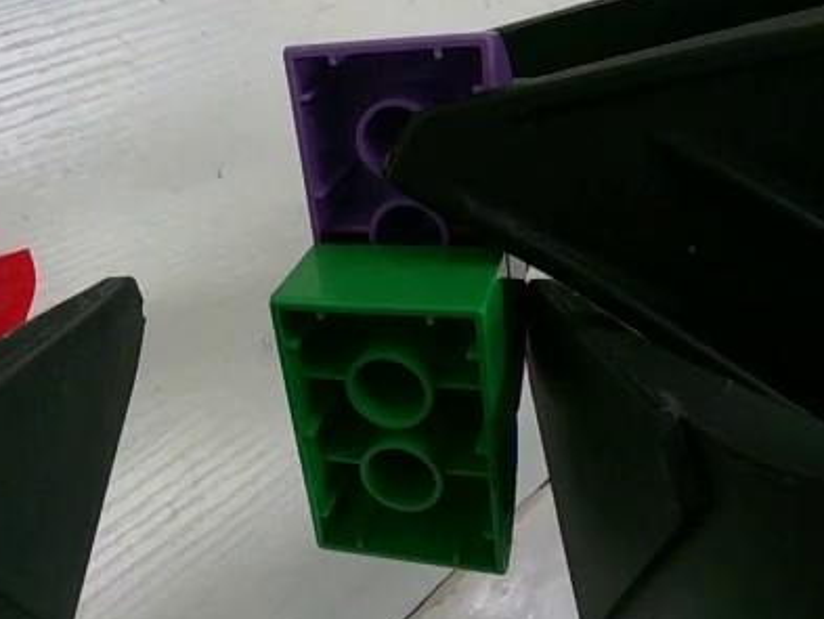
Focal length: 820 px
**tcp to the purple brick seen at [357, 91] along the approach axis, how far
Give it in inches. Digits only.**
0.5

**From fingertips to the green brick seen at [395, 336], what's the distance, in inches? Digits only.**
1.0

